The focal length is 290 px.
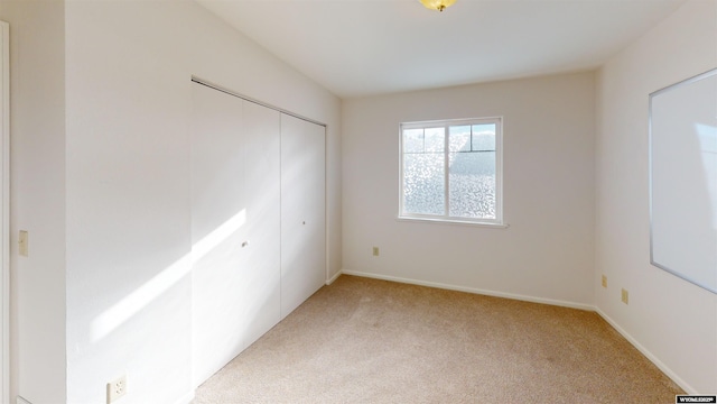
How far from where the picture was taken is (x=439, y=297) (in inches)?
127

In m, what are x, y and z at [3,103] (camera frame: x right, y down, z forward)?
(-1.61, -0.45, 1.30)

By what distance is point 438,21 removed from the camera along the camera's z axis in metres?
1.99

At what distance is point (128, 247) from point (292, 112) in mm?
1827

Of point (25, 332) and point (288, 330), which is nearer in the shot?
point (25, 332)

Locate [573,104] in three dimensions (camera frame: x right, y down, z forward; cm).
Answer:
(219, -99, 291)

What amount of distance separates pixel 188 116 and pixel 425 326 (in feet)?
8.18

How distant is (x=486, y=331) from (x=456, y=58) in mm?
2448

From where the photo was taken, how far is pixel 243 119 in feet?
7.18

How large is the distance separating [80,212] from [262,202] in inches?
49.9

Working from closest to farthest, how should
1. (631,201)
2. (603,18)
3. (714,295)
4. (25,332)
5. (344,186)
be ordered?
1. (25,332)
2. (714,295)
3. (603,18)
4. (631,201)
5. (344,186)

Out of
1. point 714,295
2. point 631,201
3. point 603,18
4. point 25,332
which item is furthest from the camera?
point 631,201

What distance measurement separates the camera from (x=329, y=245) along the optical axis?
369cm

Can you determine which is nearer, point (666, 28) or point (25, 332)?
point (25, 332)

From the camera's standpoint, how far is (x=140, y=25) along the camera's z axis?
1.45 meters

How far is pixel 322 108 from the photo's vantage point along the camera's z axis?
3.35m

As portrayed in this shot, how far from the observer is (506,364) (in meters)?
2.06

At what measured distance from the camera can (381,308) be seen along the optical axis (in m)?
2.97

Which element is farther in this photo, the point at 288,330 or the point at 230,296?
the point at 288,330

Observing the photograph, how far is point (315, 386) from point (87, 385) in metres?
1.15

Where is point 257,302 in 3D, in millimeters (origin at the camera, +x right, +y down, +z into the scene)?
(-848, 839, 2387)

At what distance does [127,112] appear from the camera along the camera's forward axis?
1398 mm

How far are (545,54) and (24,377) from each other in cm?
401
